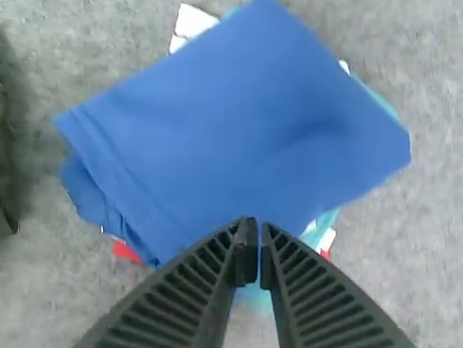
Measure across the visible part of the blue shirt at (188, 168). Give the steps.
Actual span ≈ 17.0 cm
Edge pixels: (97, 224), (347, 73)
Span in pixels = sqrt((347 - 97)^2 + (224 - 73)^2) = 292 px
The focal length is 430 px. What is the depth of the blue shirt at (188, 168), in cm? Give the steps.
Depth = focal length * actual span / span in pixels = 430 * 17.0 / 292 = 25.0 cm
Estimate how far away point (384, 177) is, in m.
0.25
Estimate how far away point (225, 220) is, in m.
0.23
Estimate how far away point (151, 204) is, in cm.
22.9
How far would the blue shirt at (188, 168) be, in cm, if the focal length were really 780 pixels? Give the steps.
Depth = focal length * actual span / span in pixels = 780 * 17.0 / 292 = 45.4 cm
